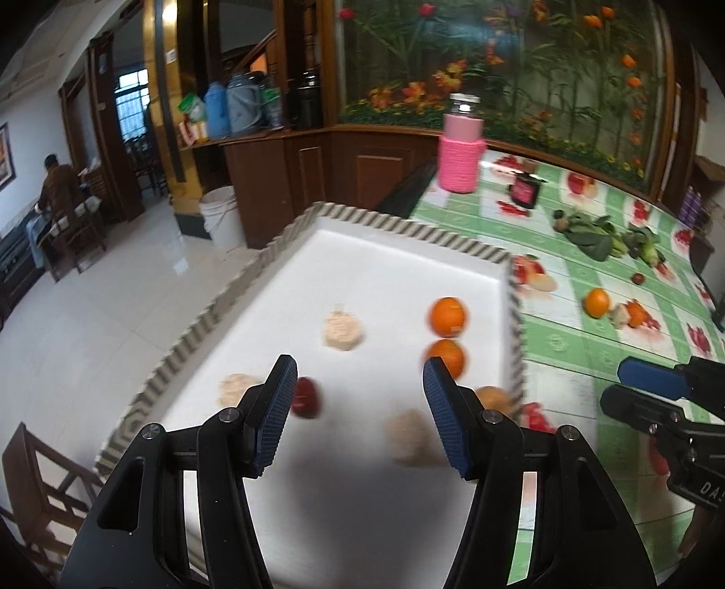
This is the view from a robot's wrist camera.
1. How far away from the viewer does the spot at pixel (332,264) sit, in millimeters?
280
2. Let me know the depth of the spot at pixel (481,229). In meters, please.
0.372
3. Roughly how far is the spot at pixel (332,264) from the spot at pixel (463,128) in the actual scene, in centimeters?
34.6
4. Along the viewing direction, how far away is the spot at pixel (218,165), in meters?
1.647
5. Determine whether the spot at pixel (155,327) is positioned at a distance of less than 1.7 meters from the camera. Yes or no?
Yes
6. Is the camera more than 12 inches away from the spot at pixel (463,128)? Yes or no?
Yes
